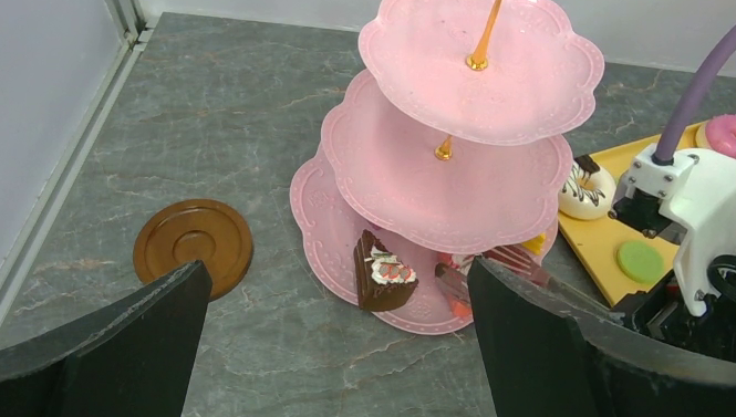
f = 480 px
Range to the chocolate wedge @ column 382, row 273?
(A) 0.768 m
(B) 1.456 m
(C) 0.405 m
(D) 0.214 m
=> C
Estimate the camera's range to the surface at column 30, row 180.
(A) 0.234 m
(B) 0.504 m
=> B
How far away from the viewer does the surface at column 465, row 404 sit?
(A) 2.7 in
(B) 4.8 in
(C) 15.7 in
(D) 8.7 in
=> C
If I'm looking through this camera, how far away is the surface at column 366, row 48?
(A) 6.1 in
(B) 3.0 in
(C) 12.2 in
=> C
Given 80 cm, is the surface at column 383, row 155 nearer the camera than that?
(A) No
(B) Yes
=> B
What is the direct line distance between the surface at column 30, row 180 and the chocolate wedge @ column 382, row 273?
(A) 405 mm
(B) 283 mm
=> A
